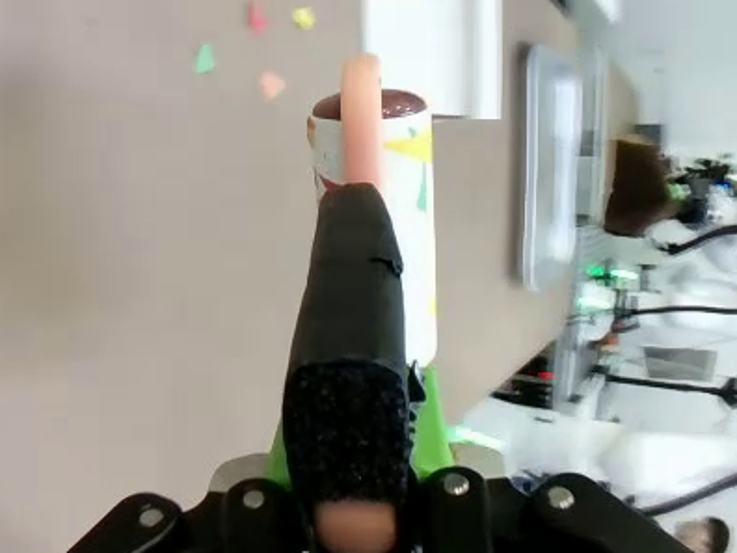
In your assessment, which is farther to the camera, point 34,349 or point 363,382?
point 34,349

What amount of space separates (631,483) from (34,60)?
1.063 meters

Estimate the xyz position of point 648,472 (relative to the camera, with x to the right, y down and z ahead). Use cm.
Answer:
(47.1, 32.9, 103.3)

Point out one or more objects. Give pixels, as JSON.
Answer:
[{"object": "small white-and-yellow bottle", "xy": [410, 161]}]

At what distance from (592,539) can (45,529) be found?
30.0 cm

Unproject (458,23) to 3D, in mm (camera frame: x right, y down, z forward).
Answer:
(77, -208, 525)

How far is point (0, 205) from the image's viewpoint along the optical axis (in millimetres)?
264

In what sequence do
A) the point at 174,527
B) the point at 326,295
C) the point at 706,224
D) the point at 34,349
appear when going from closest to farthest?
the point at 174,527 → the point at 326,295 → the point at 34,349 → the point at 706,224

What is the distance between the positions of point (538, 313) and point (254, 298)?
788 mm

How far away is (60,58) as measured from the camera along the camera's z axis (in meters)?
0.281

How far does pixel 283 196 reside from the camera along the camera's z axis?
45.1 centimetres

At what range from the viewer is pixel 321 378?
0.100 meters

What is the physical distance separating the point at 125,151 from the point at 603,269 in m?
2.785

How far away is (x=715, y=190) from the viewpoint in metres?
1.155

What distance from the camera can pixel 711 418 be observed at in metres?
3.328

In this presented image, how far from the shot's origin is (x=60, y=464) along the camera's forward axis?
1.009ft

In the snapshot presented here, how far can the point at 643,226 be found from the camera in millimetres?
1062

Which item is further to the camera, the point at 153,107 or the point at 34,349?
the point at 153,107
